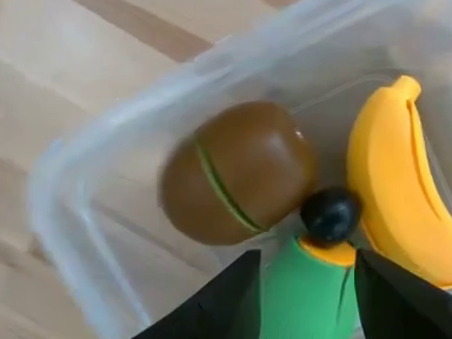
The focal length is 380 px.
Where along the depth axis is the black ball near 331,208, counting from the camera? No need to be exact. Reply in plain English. Looking through the camera, the black ball near 331,208 is about 153 millimeters away.
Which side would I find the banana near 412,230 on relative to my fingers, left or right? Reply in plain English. For alignment with the banana near 412,230, the direction of travel is right.
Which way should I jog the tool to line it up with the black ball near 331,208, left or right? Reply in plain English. In this image, the black ball near 331,208 sits on the gripper's right.
